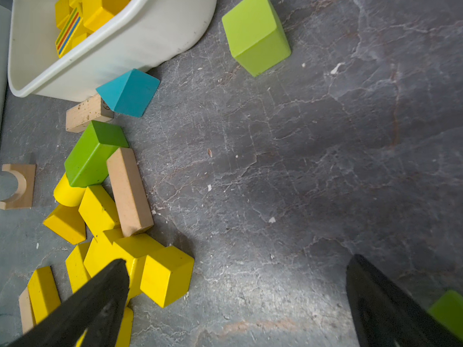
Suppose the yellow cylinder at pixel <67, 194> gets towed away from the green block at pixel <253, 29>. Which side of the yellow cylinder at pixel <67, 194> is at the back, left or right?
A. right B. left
A
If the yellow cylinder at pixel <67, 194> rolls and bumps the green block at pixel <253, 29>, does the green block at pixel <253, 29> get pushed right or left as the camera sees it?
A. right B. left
A
